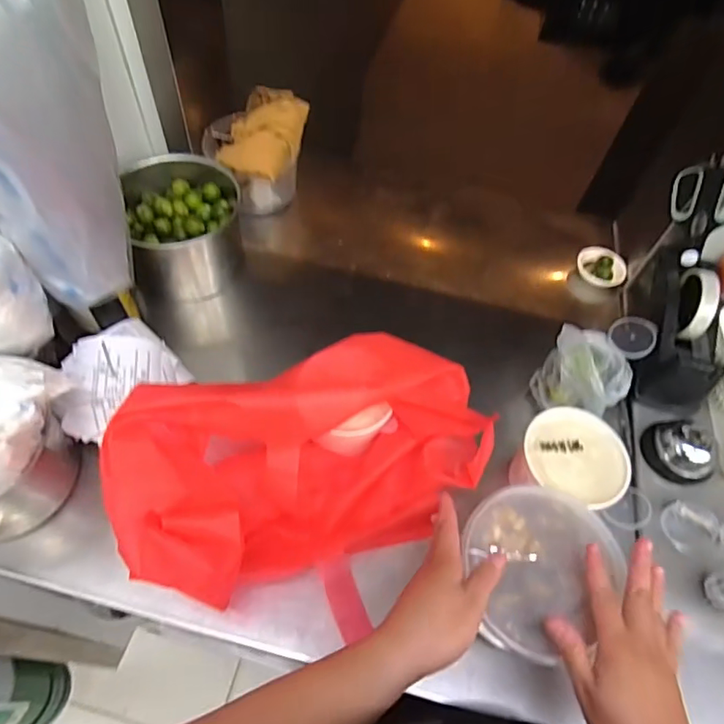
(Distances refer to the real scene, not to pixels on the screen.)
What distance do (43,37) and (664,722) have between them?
65.9 cm

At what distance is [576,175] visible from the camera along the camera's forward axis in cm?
163.4

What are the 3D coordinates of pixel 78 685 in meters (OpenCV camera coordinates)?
(-0.626, 0.715, 1.104)

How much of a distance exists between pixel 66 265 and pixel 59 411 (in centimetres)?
15.8

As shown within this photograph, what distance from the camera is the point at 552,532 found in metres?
0.479

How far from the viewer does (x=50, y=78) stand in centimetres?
36.4

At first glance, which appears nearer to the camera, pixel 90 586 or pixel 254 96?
pixel 90 586

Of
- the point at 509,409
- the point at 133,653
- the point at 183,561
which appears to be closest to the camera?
the point at 183,561

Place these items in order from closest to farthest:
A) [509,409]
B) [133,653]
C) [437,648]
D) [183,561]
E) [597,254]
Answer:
[437,648]
[183,561]
[509,409]
[597,254]
[133,653]

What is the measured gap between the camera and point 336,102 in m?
2.408

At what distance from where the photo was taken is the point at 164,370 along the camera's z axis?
58.4 centimetres

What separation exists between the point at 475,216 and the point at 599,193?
71.9 cm

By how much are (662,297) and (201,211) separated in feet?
2.073

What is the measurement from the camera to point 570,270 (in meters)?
0.760

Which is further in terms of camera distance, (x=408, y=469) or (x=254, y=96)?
(x=254, y=96)

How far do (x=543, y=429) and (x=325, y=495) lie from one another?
239 mm

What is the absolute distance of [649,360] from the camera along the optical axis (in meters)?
0.626

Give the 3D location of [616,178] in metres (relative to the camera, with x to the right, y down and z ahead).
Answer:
(0.654, -0.472, 1.283)

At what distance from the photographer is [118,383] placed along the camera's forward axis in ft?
1.785

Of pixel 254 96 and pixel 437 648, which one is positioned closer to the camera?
pixel 437 648

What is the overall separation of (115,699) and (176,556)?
1040 millimetres

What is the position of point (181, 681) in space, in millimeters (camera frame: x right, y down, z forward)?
(-432, 767, 1198)

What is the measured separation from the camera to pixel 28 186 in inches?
15.47
